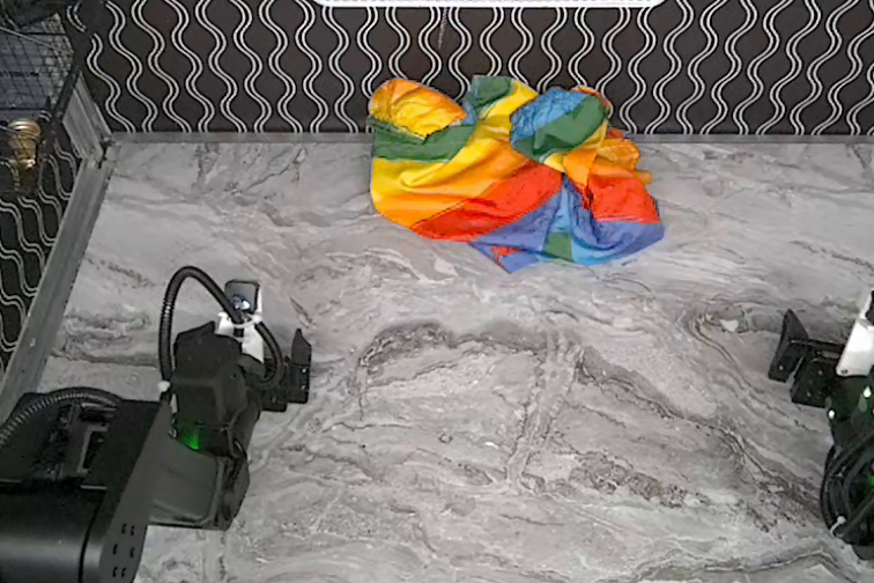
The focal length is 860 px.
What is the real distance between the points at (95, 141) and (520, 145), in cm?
61.1
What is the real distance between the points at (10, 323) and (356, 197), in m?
0.451
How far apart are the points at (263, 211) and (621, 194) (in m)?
0.470
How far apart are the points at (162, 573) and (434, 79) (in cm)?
69.6
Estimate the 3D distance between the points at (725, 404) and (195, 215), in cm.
70.3
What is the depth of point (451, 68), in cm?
117.6
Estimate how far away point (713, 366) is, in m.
1.000
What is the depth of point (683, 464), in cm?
92.4
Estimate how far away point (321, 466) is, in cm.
92.3
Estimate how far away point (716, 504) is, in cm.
89.4
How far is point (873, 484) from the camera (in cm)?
72.8
